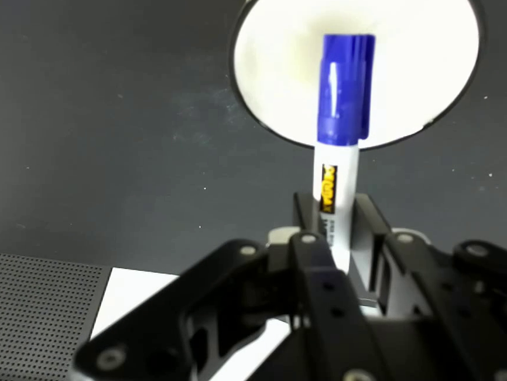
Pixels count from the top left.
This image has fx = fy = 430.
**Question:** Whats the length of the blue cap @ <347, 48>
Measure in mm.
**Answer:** 36 mm

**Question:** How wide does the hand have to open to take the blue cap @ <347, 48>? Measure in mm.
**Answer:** 17 mm

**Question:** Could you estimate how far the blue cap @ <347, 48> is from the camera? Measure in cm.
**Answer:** 13.9 cm

